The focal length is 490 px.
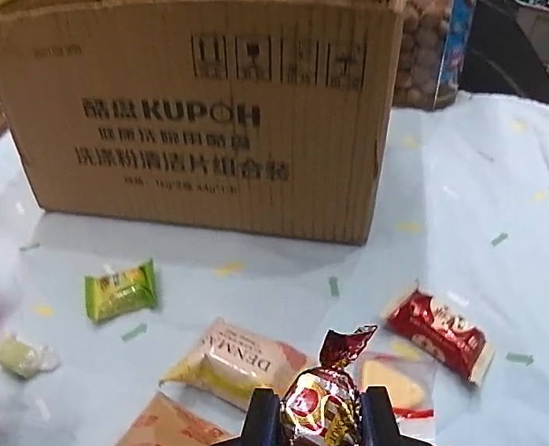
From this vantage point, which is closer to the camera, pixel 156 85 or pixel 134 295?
pixel 156 85

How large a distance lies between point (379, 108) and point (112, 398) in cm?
19.2

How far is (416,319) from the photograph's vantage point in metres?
0.235

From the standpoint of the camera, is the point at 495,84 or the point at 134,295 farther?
the point at 495,84

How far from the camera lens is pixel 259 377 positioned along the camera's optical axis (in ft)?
0.659

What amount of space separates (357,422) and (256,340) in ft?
0.397

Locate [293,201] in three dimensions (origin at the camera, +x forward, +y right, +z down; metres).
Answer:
(0.276, 0.011, -0.012)

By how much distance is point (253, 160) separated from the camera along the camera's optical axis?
260 millimetres

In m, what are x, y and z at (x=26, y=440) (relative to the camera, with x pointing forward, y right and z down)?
(0.204, -0.128, 0.105)

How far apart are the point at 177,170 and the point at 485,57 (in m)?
0.436

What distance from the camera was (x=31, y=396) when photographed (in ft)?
0.729

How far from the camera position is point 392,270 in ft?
0.914

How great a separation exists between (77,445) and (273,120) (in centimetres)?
18.6

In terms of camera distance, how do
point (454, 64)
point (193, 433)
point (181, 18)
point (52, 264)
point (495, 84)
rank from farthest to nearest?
point (495, 84)
point (454, 64)
point (52, 264)
point (181, 18)
point (193, 433)

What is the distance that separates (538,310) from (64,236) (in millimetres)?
305

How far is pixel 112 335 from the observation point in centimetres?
25.1

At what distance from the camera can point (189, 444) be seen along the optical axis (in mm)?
173

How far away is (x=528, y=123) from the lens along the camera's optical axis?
392 mm

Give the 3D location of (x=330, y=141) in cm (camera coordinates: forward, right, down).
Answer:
(24.1, 2.8, -4.1)

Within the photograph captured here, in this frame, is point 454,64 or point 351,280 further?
point 454,64

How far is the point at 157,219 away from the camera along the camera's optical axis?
308mm

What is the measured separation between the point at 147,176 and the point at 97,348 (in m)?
0.103

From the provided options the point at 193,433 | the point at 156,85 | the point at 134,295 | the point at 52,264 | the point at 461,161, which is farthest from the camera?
the point at 461,161
